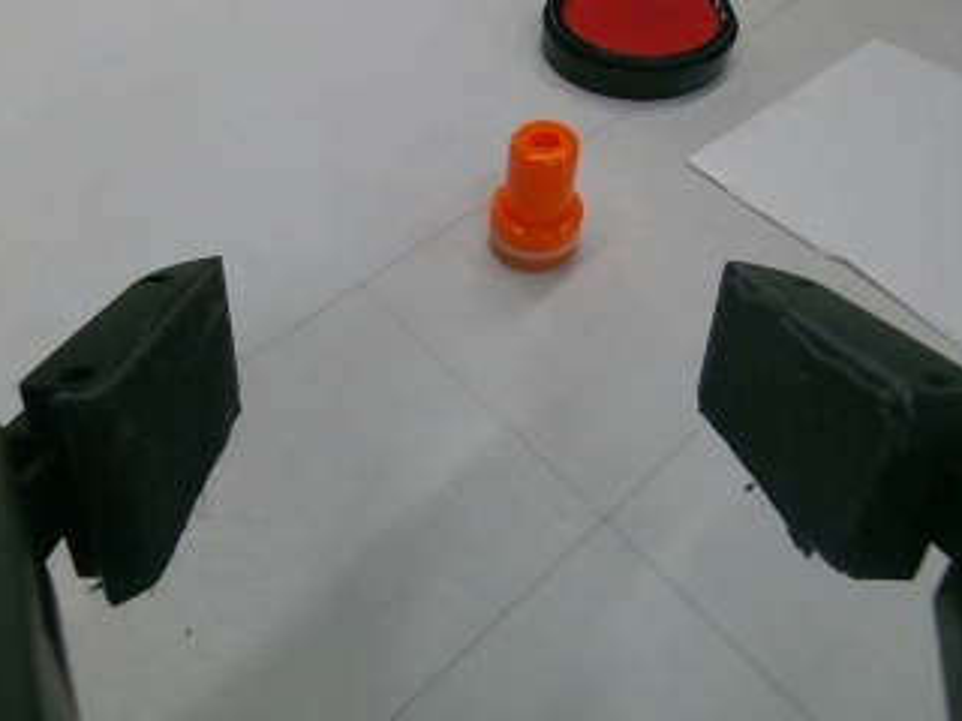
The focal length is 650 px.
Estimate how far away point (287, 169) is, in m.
0.21
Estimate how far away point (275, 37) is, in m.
0.26
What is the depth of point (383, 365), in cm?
17.0
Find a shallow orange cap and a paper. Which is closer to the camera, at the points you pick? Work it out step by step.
Shallow orange cap: at (536, 205), depth ≈ 17.1 cm
Paper: at (897, 163), depth ≈ 20.5 cm
Compare the depths: 17.1 < 20.5
Closer to the camera: shallow orange cap
